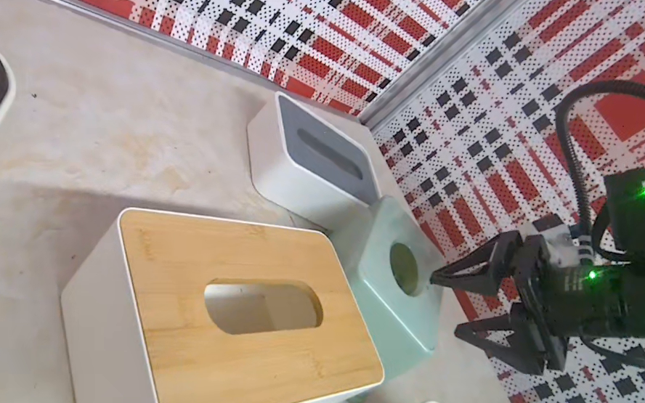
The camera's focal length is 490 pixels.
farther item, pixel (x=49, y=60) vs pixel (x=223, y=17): pixel (x=223, y=17)
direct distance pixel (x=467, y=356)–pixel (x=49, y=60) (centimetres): 64.3
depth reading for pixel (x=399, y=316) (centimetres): 45.3
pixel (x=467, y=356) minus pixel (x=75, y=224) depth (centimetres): 37.1
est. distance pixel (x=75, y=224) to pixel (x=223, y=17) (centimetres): 42.0
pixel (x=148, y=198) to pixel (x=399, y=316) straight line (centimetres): 25.0
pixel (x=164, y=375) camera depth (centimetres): 24.4
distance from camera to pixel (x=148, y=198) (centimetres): 43.8
